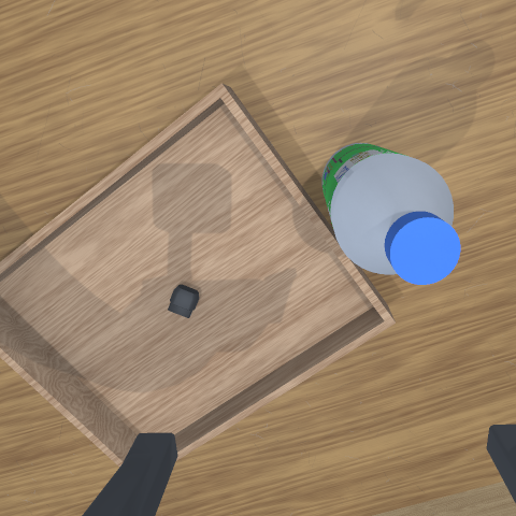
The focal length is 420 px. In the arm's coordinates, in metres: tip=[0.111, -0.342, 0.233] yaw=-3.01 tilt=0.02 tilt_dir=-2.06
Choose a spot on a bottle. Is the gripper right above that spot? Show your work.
Bottle: pixel (384, 200)
Going straight down, the gripper lands at: (310, 206)
Gap right in the picture: about 0.034 m
Gap up in the picture: about 0.029 m
Picture right, in the arm's axes = (cos(yaw), sin(yaw)) = (cos(-3.01), sin(-3.01)) = (-0.991, -0.131)
Picture up, in the arm's axes = (-sin(yaw), cos(yaw)) = (0.131, -0.991)
Move = gap right * picture right + gap up * picture up = 0.034 * (-0.991, -0.131) + 0.029 * (0.131, -0.991) = (-0.030, -0.033) m
Goal = tip + move = (0.111, -0.342) + (-0.030, -0.033) = (0.081, -0.375) m
Length of the move = sqrt((-0.030)^2 + (-0.033)^2) = 0.045 m
Lined up (within 0.02 m)? 0.045 >= 0.02, so no
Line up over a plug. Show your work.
Plug: pixel (184, 300)
Going straight down, the gripper lands at: (310, 206)
Gap right in the picture: about -0.124 m
Gap up in the picture: about -0.093 m
Picture right, in the arm's axes = (cos(yaw), sin(yaw)) = (cos(-3.01), sin(-3.01)) = (-0.991, -0.131)
Picture up, in the arm's axes = (-sin(yaw), cos(yaw)) = (0.131, -0.991)
Move = gap right * picture right + gap up * picture up = -0.124 * (-0.991, -0.131) + (-0.093) * (0.131, -0.991) = (0.111, 0.108) m
Goal = tip + move = (0.111, -0.342) + (0.111, 0.108) = (0.222, -0.234) m
Length of the move = sqrt(0.111^2 + 0.108^2) = 0.155 m
Lined up before the move (within 0.02 m)? 0.155 >= 0.02, so no
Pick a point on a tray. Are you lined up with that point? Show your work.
Tray: pixel (156, 243)
Going straight down, the gripper lands at: (310, 206)
Gap right in the picture: about -0.147 m
Gap up in the picture: about -0.039 m
Picture right, in the arm's axes = (cos(yaw), sin(yaw)) = (cos(-3.01), sin(-3.01)) = (-0.991, -0.131)
Picture up, in the arm's axes = (-sin(yaw), cos(yaw)) = (0.131, -0.991)
Move = gap right * picture right + gap up * picture up = -0.147 * (-0.991, -0.131) + (-0.039) * (0.131, -0.991) = (0.141, 0.058) m
Goal = tip + move = (0.111, -0.342) + (0.141, 0.058) = (0.252, -0.284) m
Length of the move = sqrt(0.141^2 + 0.058^2) = 0.152 m
Lined up (within 0.02 m)? 0.152 >= 0.02, so no
